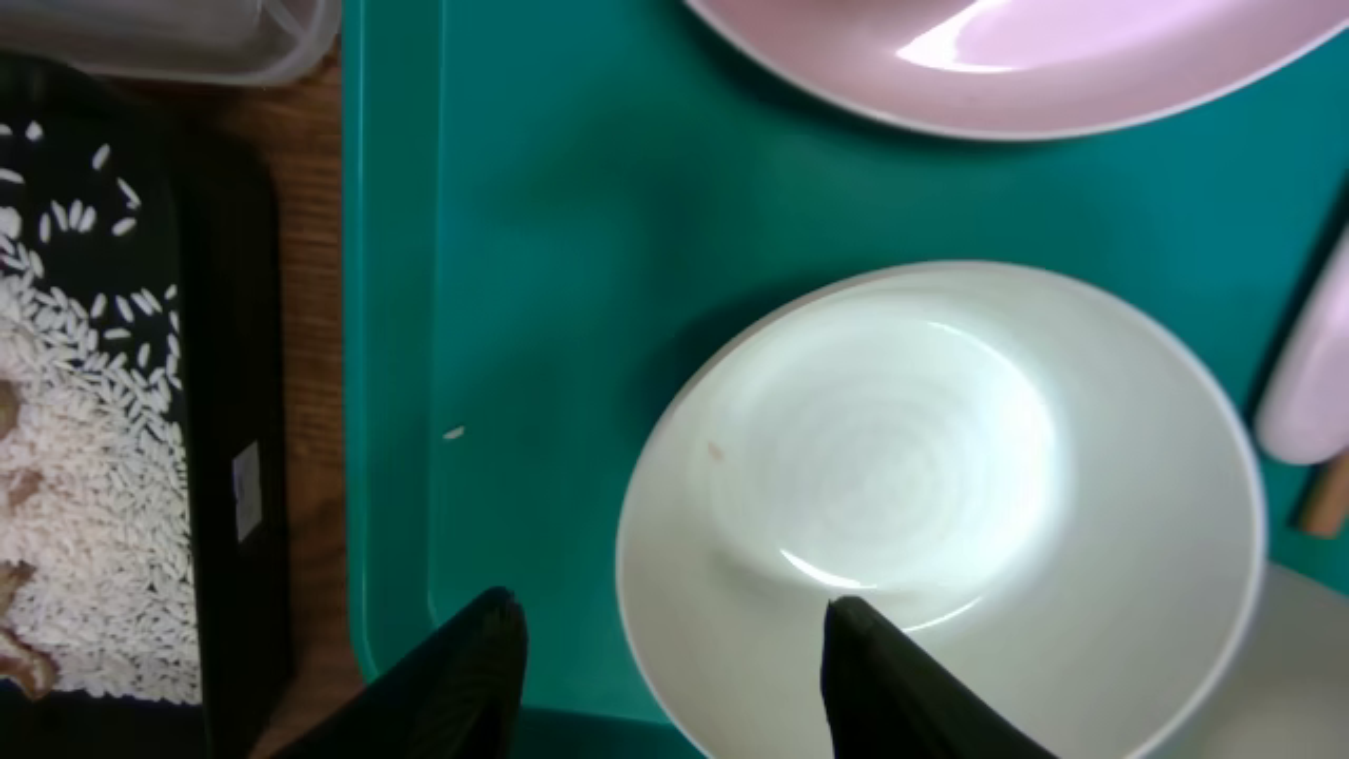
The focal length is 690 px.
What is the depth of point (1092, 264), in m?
0.156
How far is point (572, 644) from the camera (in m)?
0.191
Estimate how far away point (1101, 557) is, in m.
0.147
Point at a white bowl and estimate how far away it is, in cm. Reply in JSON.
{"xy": [949, 507], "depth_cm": 16.8}
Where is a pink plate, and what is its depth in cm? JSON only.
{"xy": [1012, 66], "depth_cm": 14.3}
